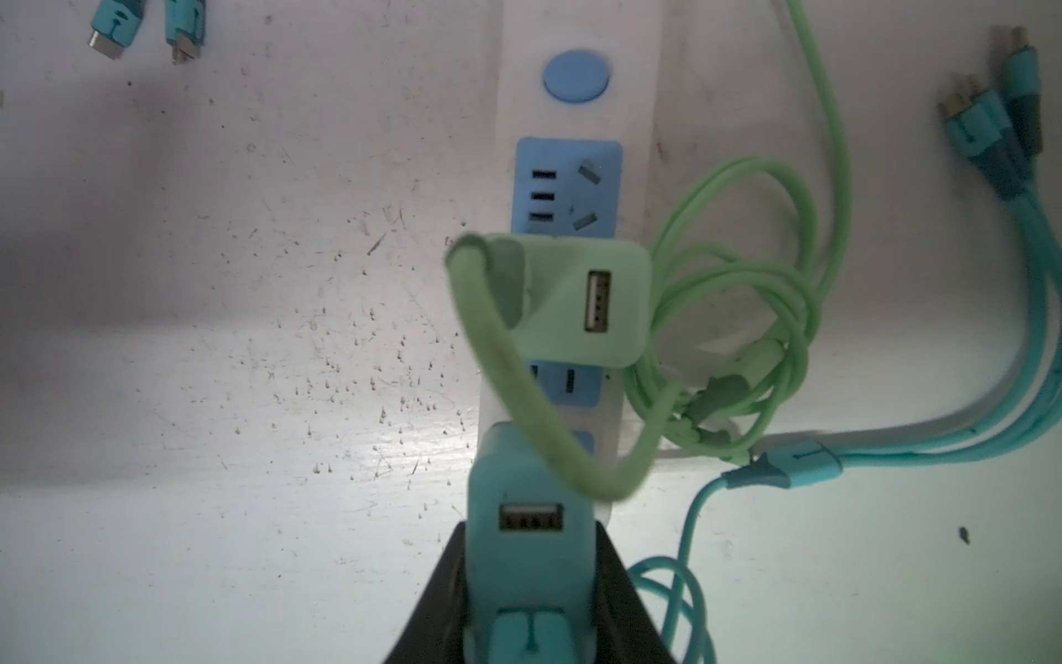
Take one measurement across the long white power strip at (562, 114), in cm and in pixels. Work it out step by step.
Actual size ≈ 5.0 cm
Endpoints: (496, 109), (652, 123)
Apparent size = √((652 − 496)² + (123 − 109)²) = 157 px
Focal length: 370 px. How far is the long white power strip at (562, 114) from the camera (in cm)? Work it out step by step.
Depth = focal length × actual size ÷ apparent size = 370 × 5.0 ÷ 157 = 11.8 cm
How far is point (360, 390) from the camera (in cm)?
16.8
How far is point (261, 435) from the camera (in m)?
0.18
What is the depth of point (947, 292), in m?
0.14
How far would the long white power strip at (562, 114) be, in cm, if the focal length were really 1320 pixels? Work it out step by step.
Depth = focal length × actual size ÷ apparent size = 1320 × 5.0 ÷ 157 = 42.0 cm
